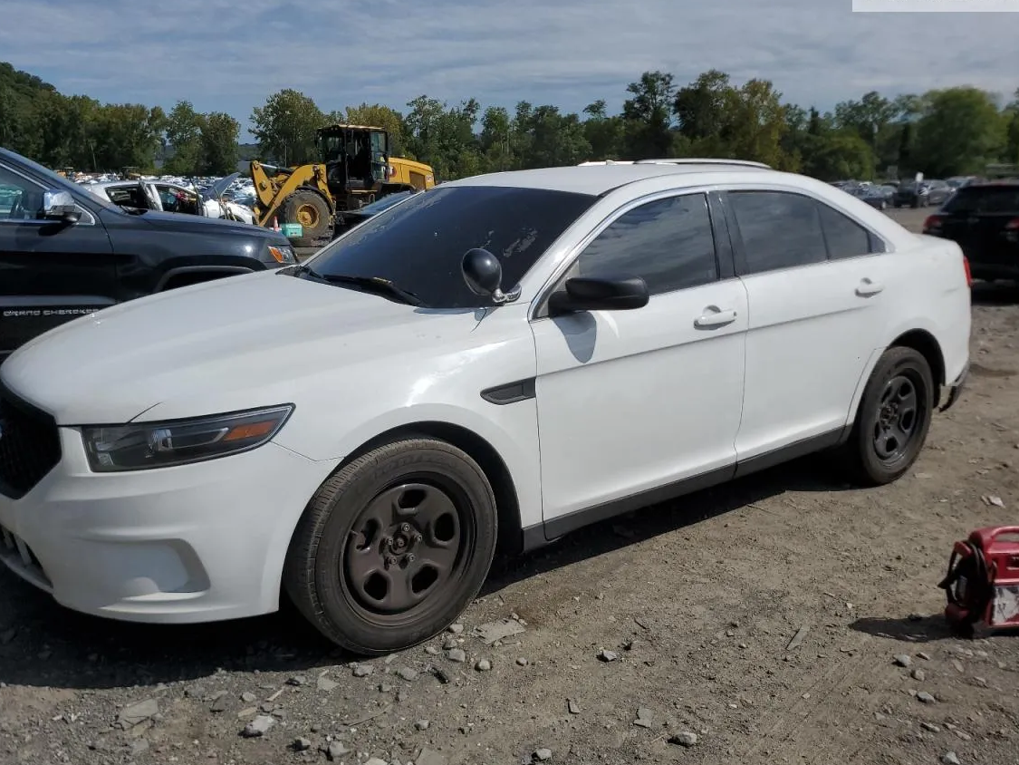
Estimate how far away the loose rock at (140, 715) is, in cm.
298.2
